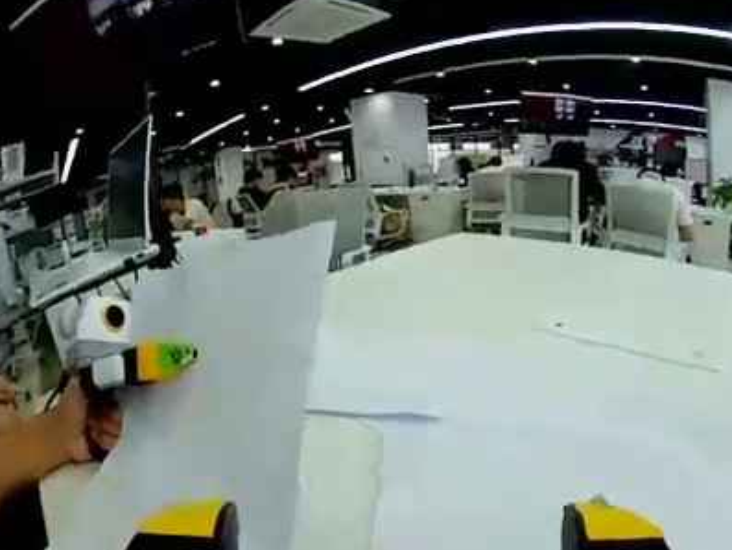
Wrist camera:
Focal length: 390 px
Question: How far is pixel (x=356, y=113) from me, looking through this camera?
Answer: The depth is 572.3 cm.

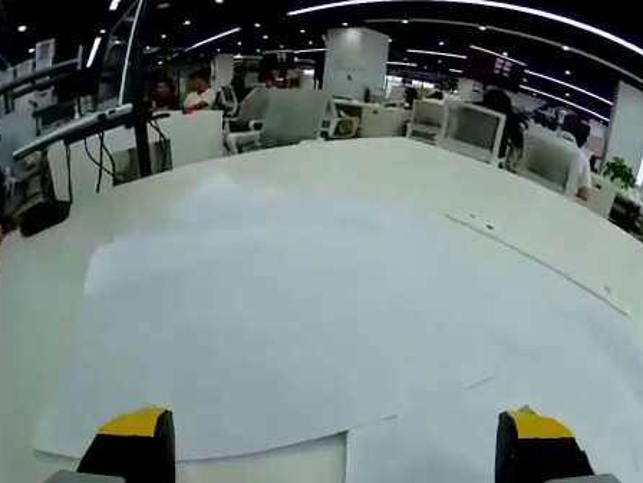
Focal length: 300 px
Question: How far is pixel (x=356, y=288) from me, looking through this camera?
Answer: The depth is 23.4 cm.

